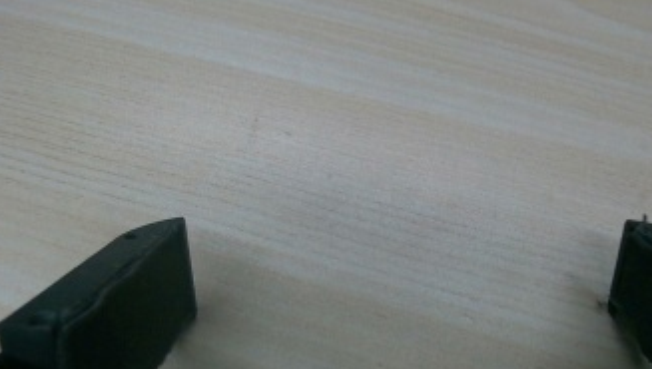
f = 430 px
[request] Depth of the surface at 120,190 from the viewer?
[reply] About 4.7 in.
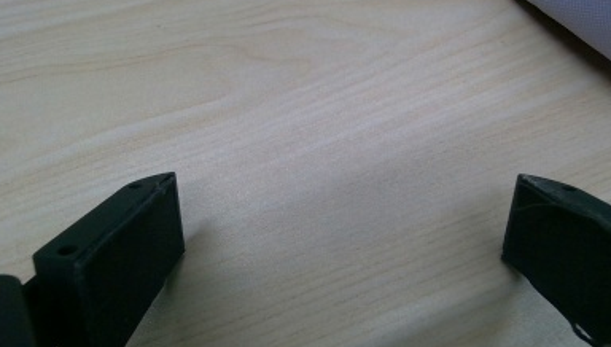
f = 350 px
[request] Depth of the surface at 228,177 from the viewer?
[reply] About 4.5 in.
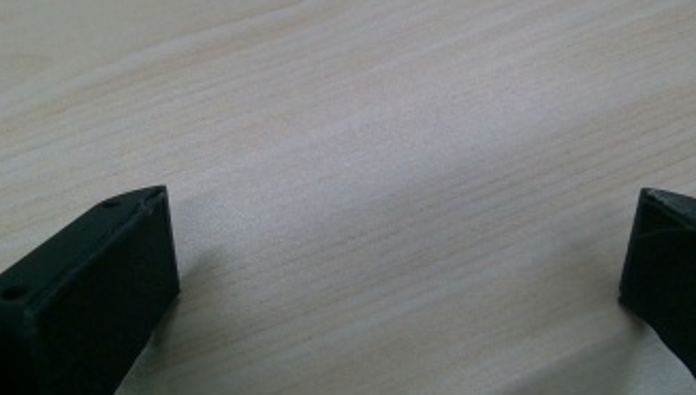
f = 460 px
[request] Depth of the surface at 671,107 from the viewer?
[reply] About 4.7 in.
